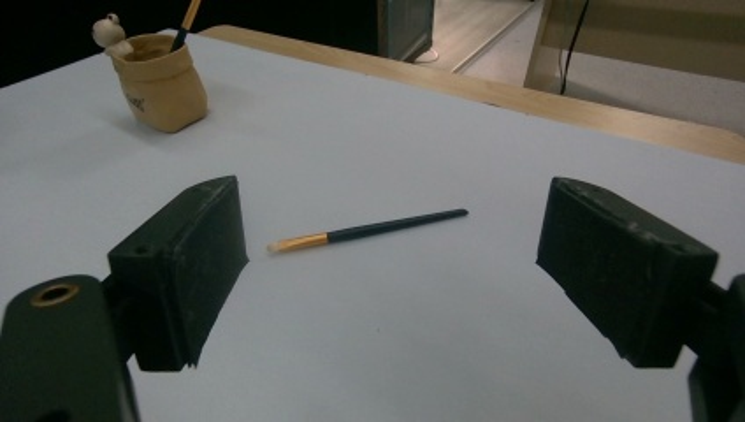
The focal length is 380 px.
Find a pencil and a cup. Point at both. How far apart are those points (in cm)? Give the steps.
Pencil: pixel (308, 241), depth ≈ 27.2 cm
Cup: pixel (164, 92), depth ≈ 37.0 cm
Gap in the image plane ≈ 20.9 cm
Depth gap = 37.0 − 27.2 = 9.8 cm
Distance = √(gap in the image plane² + depth gap²) = √(20.9² + 9.8²) = 23.1 cm
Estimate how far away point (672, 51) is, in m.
1.22
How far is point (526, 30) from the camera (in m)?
2.49
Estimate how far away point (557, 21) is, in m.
1.35
